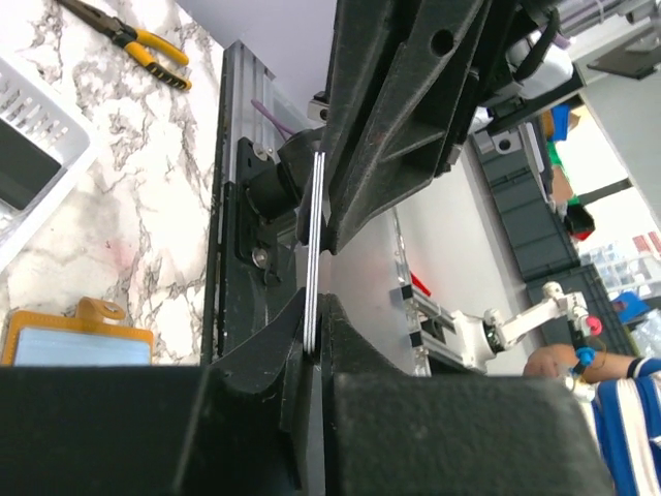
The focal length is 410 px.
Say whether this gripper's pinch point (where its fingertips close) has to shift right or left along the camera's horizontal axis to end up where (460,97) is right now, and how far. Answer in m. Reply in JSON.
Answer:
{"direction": "right", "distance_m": 0.060}

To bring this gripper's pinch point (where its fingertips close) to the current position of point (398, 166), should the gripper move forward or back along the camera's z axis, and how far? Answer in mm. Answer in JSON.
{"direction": "forward", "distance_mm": 29}

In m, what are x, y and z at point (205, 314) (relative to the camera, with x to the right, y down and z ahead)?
(-0.131, 0.063, 0.412)

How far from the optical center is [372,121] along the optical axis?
141mm

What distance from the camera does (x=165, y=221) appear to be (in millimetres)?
411

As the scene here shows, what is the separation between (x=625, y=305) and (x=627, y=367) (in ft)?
4.137

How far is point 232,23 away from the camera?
25.23 inches

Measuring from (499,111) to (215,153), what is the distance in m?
0.362

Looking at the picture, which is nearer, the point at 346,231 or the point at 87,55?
the point at 346,231

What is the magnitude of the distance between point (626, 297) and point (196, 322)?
2.290m

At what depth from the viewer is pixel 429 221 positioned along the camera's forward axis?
8.974 ft

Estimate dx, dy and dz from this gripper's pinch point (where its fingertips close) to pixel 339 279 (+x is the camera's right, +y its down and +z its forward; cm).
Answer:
(1.6, 2.6, 53.0)

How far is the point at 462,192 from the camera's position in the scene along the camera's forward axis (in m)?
2.694

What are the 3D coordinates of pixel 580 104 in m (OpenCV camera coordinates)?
(1.680, -1.004, 2.714)

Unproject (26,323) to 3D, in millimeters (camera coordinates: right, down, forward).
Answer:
(-205, 47, 267)

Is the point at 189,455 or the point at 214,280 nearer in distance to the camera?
the point at 189,455

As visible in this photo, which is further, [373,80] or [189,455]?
[373,80]

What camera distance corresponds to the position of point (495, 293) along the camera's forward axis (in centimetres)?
237.1

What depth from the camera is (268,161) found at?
1.988ft

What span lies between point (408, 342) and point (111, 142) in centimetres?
65.5

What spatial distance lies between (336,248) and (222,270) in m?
0.345

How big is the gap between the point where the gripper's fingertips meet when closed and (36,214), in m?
0.227

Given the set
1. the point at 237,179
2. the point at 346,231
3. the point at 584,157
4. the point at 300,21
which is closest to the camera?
the point at 346,231

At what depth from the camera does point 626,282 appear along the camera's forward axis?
6.965 feet

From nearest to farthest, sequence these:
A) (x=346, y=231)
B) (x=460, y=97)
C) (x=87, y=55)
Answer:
1. (x=346, y=231)
2. (x=460, y=97)
3. (x=87, y=55)

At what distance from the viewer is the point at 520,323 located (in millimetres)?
1083

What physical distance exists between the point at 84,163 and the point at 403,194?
0.261 metres
